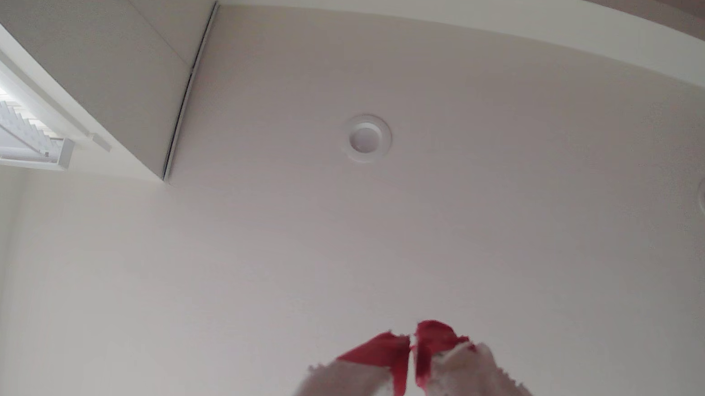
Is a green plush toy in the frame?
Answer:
nope
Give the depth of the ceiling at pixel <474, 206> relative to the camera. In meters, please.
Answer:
1.47 m, roughly.
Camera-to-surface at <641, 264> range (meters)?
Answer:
1.40 m from the camera.
